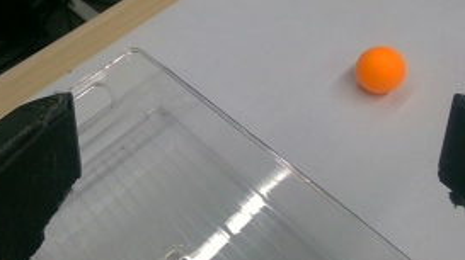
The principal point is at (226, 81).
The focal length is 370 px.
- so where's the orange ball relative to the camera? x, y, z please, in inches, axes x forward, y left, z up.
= (12.0, -5.0, 0.4)
